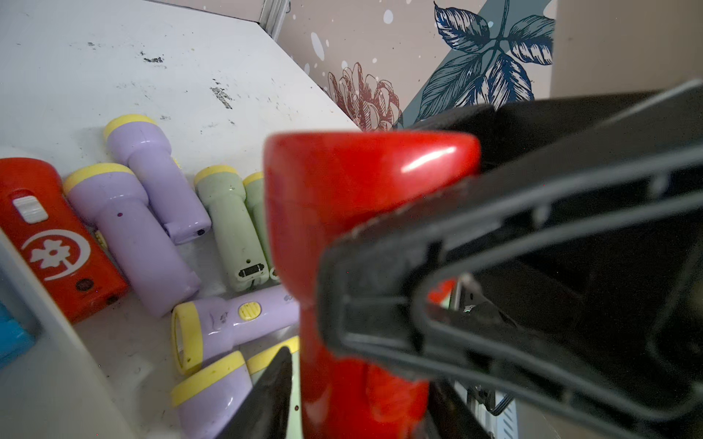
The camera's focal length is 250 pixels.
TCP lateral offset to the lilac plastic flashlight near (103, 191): Left by 18.6 centimetres
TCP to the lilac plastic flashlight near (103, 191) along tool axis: 11.1 centimetres
